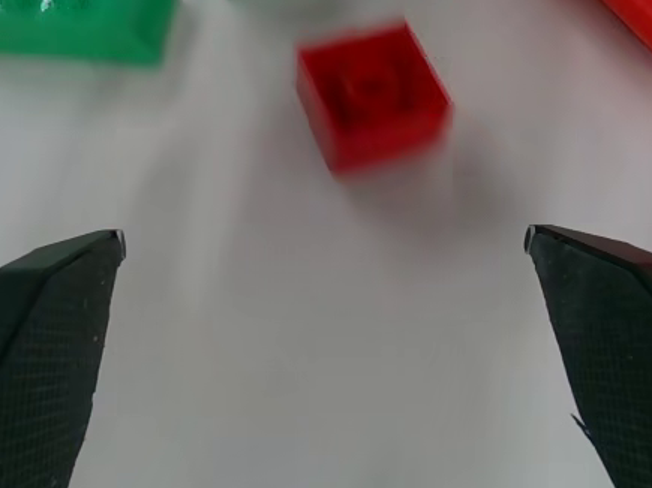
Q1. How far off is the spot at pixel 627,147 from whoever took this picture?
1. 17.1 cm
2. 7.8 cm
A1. 1

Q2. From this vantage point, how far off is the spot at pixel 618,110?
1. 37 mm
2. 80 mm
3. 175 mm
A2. 3

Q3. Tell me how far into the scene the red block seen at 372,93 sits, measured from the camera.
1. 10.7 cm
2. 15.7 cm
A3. 2

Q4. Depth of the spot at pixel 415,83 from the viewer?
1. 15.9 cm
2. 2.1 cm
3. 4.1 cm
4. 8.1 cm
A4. 1

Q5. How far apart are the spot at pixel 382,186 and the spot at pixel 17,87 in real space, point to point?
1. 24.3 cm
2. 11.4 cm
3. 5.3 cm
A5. 2

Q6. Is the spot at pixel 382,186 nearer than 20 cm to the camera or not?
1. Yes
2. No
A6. 1

